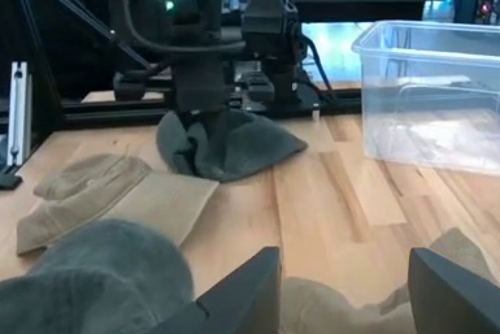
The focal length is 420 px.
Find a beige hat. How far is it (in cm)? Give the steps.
Pixel: (109, 186)
Edge pixels: (40, 205), (211, 194)
Apparent span = √((211 − 40)² + (205 − 194)²) = 171 px
True span ≈ 16.8 cm
Distance from the camera = focal length × true span / apparent span = 420 × 16.8 / 171 = 41.3 cm
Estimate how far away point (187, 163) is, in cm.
51.7
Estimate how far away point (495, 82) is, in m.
0.46
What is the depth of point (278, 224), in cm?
44.7
